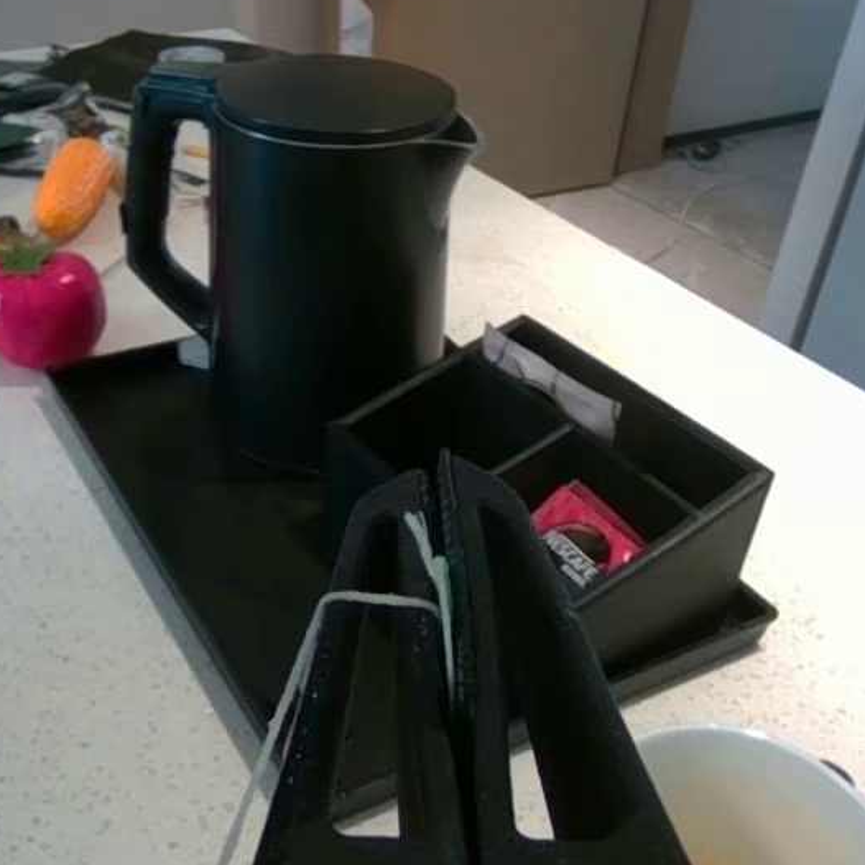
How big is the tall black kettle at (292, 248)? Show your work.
Real span ≈ 21.2 cm
Edge pixels: (272, 463), (311, 56)
Span in the image = √((311 - 272)² + (463 - 56)²) = 409 px
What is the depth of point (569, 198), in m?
3.126
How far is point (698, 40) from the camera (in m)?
3.215
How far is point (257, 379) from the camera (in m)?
0.566
